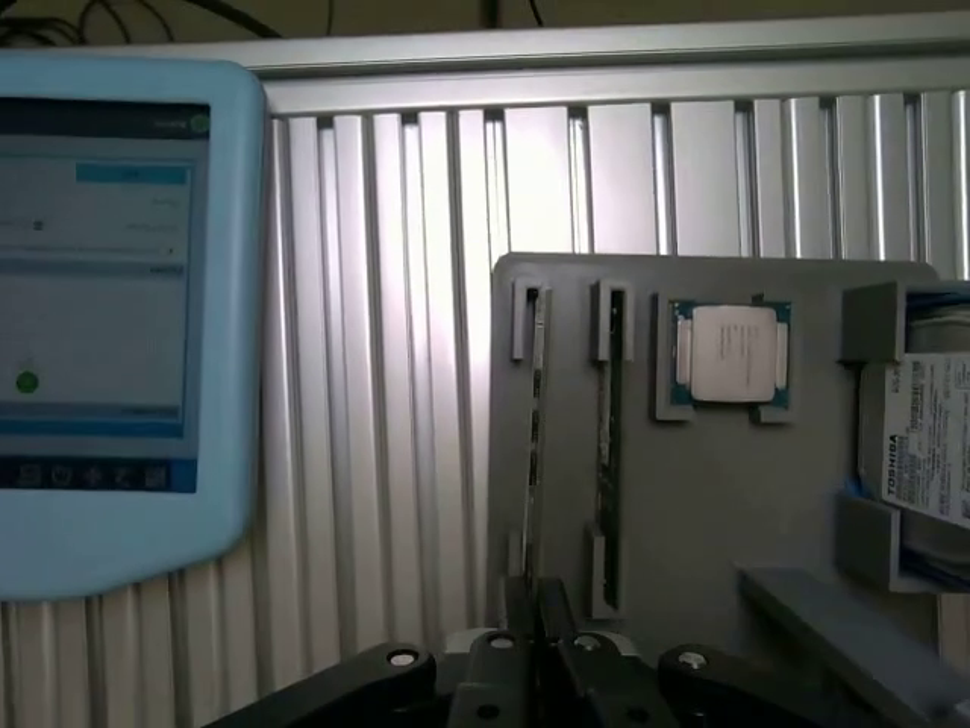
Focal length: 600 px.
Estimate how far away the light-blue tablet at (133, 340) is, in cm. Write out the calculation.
Real size ~ 22.1 cm
Opposite edges: (133, 59), (133, 581)
Size in pixels = 581 - 59 = 522 px
Depth = focal length * real size / size in pixels = 600 * 22.1 / 522 = 25.4 cm
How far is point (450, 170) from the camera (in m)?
0.284
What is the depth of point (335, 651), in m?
0.281
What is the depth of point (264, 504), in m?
0.282
